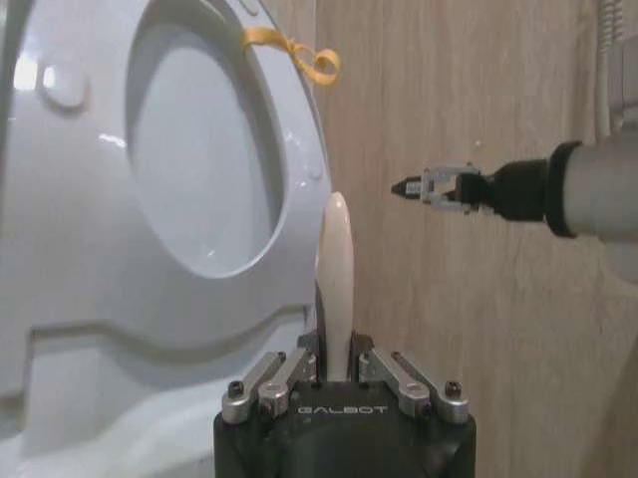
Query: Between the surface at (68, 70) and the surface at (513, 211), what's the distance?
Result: 45.0 cm
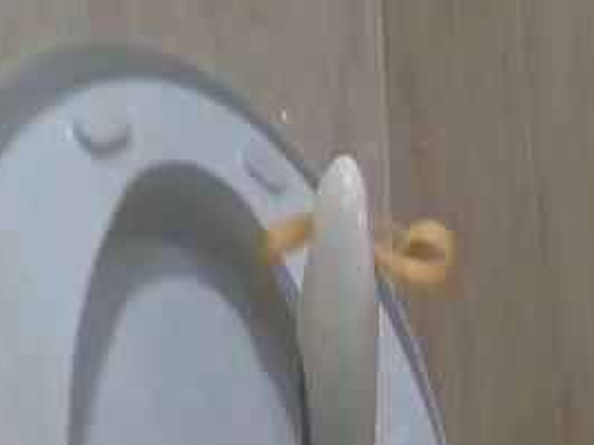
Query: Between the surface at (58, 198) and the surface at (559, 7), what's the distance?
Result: 67.8 cm
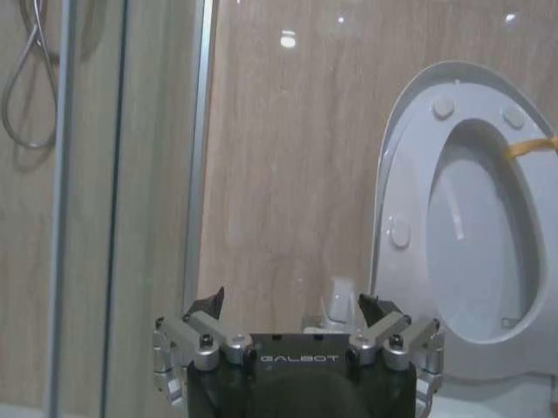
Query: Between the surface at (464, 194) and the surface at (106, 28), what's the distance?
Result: 64.4 cm
